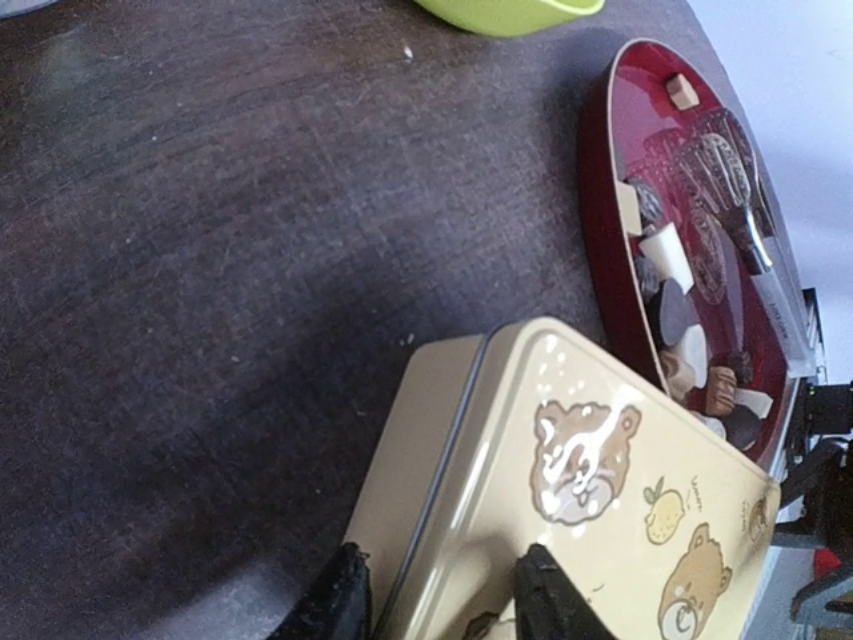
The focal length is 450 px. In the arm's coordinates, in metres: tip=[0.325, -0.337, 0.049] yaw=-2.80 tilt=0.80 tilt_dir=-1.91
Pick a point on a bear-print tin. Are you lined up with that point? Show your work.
Bear-print tin: pixel (525, 439)
Spot straight below the gripper: (442, 566)
Offset right in the picture ≈ 0.014 m
Offset up in the picture ≈ 0.029 m
Picture right, in the arm's axes = (cos(yaw), sin(yaw)) = (cos(-2.80), sin(-2.80)) = (-0.942, -0.335)
Picture up, in the arm's axes = (-sin(yaw), cos(yaw)) = (0.335, -0.942)
Move = offset right × picture right + offset up × picture up = 0.014 × (-0.942, -0.335) + 0.029 × (0.335, -0.942) = (-0.003, -0.032) m
Target = tip + move = (0.325, -0.337) + (-0.003, -0.032) = (0.322, -0.369) m
Distance to move = √((-0.003)² + (-0.032)²) = 0.032 m
Lined up (within 0.02 m)? 0.032 ≥ 0.02, so no
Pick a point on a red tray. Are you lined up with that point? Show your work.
Red tray: pixel (632, 126)
Spot straight below the gripper: (442, 566)
Offset right in the picture ≈ 0.158 m
Offset up in the picture ≈ 0.200 m
Picture right, in the arm's axes = (cos(yaw), sin(yaw)) = (cos(-2.80), sin(-2.80)) = (-0.942, -0.335)
Picture up, in the arm's axes = (-sin(yaw), cos(yaw)) = (0.335, -0.942)
Move = offset right × picture right + offset up × picture up = 0.158 × (-0.942, -0.335) + 0.200 × (0.335, -0.942) = (-0.082, -0.241) m
Target = tip + move = (0.325, -0.337) + (-0.082, -0.241) = (0.243, -0.578) m
Distance to move = √((-0.082)² + (-0.241)²) = 0.255 m
Lined up (within 0.02 m)? 0.255 ≥ 0.02, so no
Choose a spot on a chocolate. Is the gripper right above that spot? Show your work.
Chocolate: pixel (721, 376)
Spot straight below the gripper: (442, 566)
Offset right in the picture ≈ 0.227 m
Offset up in the picture ≈ 0.051 m
Picture right, in the arm's axes = (cos(yaw), sin(yaw)) = (cos(-2.80), sin(-2.80)) = (-0.942, -0.335)
Picture up, in the arm's axes = (-sin(yaw), cos(yaw)) = (0.335, -0.942)
Move = offset right × picture right + offset up × picture up = 0.227 × (-0.942, -0.335) + 0.051 × (0.335, -0.942) = (-0.197, -0.124) m
Target = tip + move = (0.325, -0.337) + (-0.197, -0.124) = (0.128, -0.461) m
Distance to move = √((-0.197)² + (-0.124)²) = 0.233 m
Lined up (within 0.02 m)? 0.233 ≥ 0.02, so no
